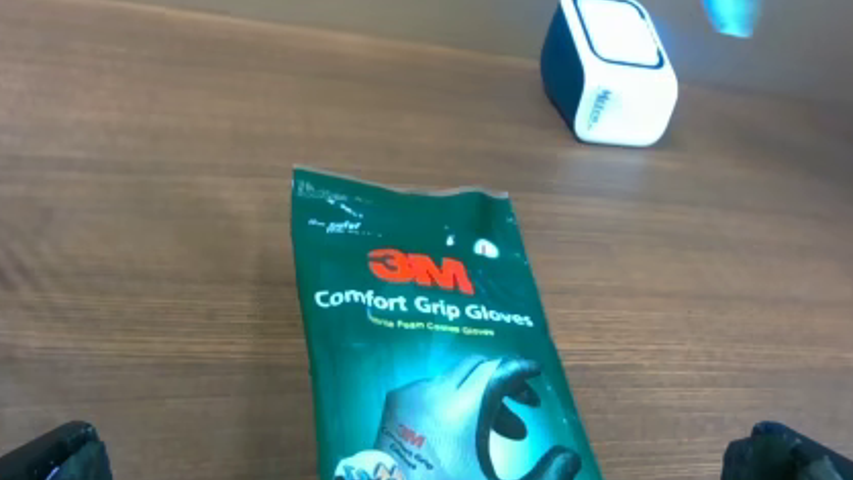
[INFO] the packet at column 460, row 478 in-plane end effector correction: 13 mm to the right, 128 mm down
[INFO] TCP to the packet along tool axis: 114 mm
